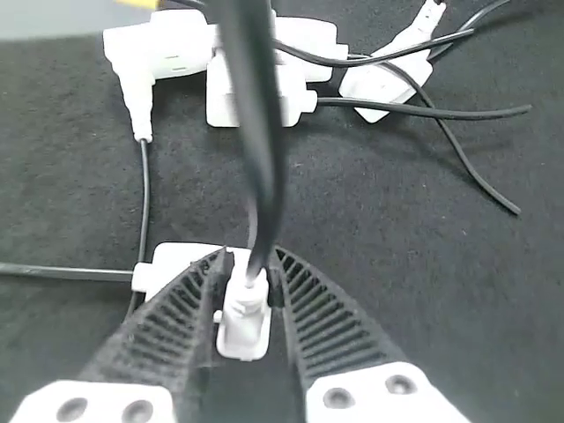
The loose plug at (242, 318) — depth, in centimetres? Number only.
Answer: 11.4
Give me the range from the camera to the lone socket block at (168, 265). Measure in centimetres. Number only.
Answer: 16.3
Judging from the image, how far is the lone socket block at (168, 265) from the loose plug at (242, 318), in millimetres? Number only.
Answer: 60
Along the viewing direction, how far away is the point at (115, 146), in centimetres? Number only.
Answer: 19.7
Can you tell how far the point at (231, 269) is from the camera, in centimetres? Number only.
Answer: 12.0
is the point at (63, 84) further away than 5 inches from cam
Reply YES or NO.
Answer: YES.
